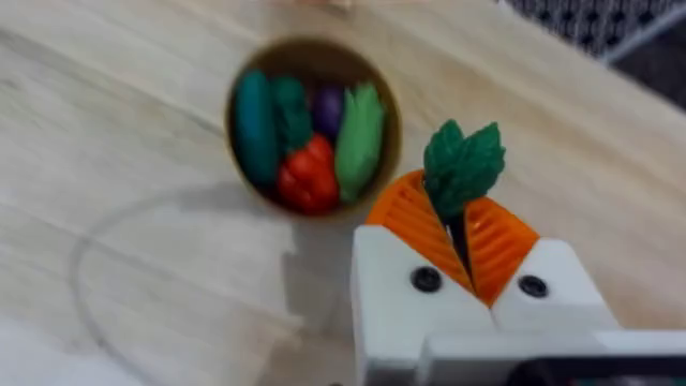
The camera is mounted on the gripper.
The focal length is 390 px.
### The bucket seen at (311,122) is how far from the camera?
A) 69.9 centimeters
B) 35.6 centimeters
B

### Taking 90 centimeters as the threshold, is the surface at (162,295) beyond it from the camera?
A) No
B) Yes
A

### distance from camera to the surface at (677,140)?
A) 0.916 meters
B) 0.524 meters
B

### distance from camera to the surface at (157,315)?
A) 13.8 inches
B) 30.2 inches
A

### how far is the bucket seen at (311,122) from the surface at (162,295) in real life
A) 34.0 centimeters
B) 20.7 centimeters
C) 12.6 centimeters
B

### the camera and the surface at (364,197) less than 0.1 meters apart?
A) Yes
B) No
B

